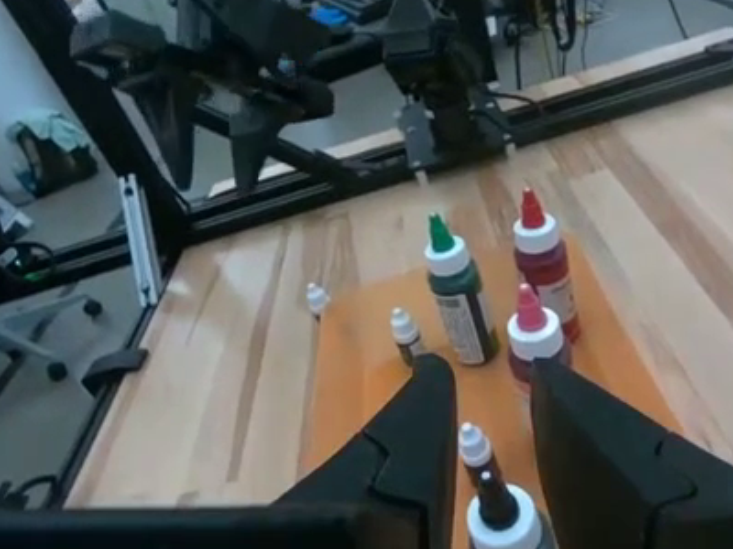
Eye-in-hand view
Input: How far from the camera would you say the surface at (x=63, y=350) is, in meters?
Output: 2.516 meters
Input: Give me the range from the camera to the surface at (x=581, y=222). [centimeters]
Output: 52.4 centimeters
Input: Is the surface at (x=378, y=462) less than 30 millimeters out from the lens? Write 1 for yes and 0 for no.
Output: 0
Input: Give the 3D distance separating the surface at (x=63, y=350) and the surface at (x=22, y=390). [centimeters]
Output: 21.1 centimeters
